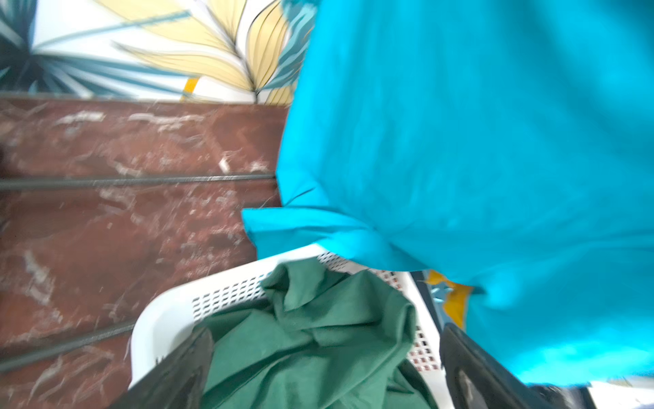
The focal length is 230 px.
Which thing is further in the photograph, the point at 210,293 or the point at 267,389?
the point at 210,293

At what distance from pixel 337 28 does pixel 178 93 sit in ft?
1.261

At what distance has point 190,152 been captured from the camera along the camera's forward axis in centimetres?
42.0

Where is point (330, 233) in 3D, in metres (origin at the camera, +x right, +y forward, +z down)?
(0.007, 0.345, 0.043)

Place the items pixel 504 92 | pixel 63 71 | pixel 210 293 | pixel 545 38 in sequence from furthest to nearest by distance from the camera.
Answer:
pixel 63 71 > pixel 210 293 > pixel 504 92 > pixel 545 38

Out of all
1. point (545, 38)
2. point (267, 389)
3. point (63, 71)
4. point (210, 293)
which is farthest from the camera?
point (63, 71)

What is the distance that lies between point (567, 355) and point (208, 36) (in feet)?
1.969

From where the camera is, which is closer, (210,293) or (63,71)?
(210,293)

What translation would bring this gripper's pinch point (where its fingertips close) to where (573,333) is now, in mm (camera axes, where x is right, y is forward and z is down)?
(162, 55, 30)

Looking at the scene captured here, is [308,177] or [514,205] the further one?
[308,177]

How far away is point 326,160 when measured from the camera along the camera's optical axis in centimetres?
38.5

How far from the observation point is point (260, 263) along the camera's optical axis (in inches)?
10.96

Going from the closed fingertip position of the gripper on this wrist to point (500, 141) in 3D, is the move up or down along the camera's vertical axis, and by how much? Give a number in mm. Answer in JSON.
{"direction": "up", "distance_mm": 97}

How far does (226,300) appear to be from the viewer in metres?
0.285

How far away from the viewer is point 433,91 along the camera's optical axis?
0.699 ft

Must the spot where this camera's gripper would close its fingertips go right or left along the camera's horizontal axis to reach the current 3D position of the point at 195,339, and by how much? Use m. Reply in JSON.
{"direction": "left", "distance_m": 0.048}

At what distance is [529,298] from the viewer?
17.3cm

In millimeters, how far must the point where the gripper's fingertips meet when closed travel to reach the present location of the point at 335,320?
200

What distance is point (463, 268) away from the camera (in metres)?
0.219

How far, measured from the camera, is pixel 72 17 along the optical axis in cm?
32.0

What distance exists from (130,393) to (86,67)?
52.1cm

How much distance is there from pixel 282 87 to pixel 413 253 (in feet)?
1.659

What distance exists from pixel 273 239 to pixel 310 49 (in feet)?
0.863

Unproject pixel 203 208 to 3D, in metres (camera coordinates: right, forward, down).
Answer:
(-0.206, 0.383, 0.007)

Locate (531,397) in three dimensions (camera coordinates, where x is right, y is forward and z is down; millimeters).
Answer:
(54, 60, 48)

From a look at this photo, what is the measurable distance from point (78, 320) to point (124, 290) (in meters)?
0.045

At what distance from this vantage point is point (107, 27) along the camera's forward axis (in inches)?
13.57
